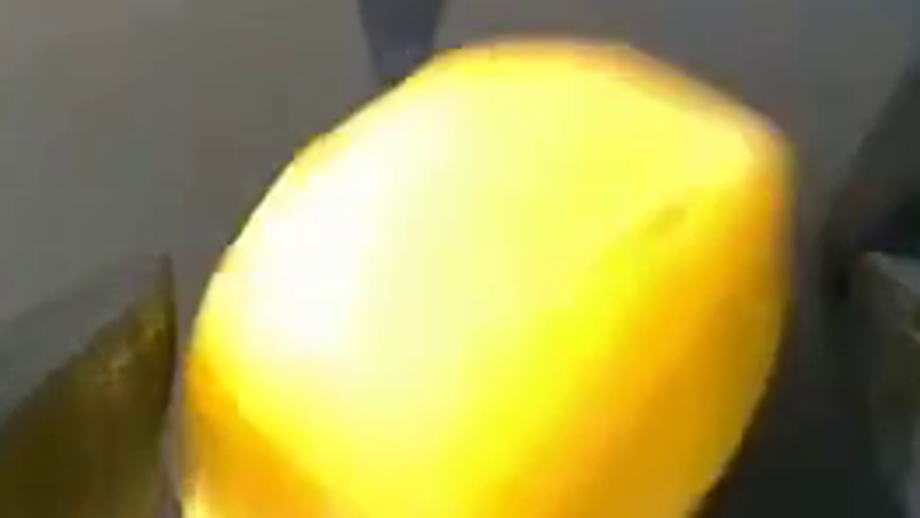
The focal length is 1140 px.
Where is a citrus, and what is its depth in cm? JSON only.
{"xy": [477, 351], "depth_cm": 8.6}
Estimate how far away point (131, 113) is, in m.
0.16
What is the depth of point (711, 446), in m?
0.10
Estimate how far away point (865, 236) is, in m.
0.13
